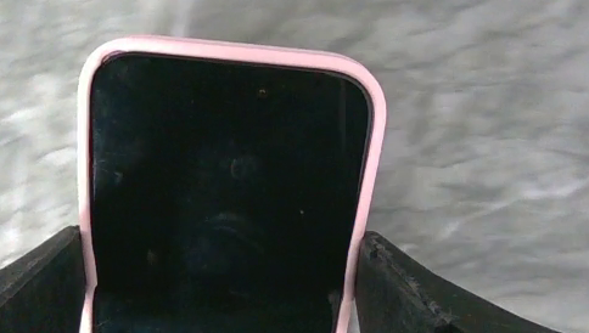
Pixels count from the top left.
the surface at (407, 133) distance to camera: 0.151 m
closest to lens, the surface at (197, 56) or the surface at (334, 11): the surface at (197, 56)
distance to the surface at (17, 207) minus distance to the surface at (416, 56): 0.030 m
the surface at (579, 250) camera depth: 0.151 m
the surface at (515, 250) depth: 0.154 m
